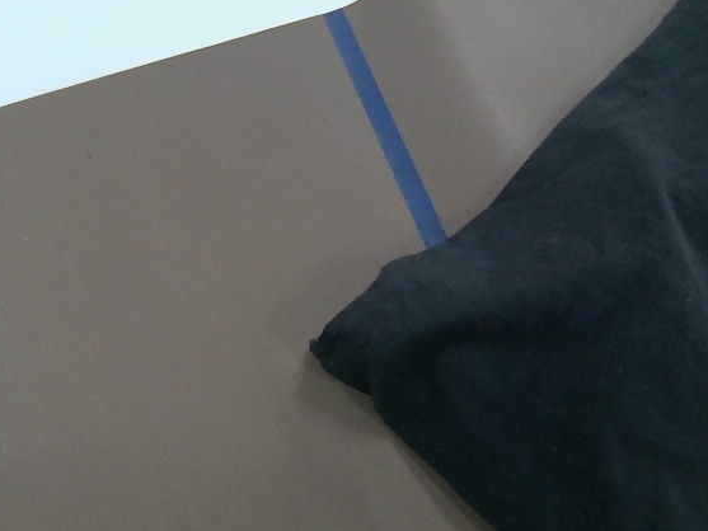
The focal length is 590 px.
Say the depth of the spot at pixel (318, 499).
Approx. 21 centimeters

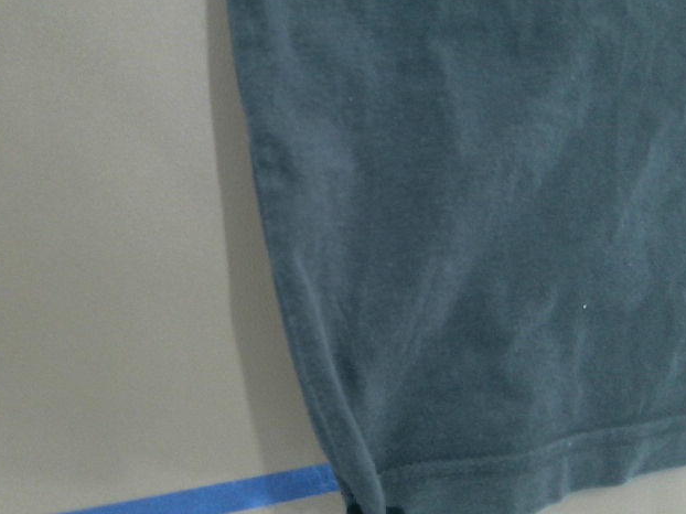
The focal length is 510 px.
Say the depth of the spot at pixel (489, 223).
Approx. 17 centimeters

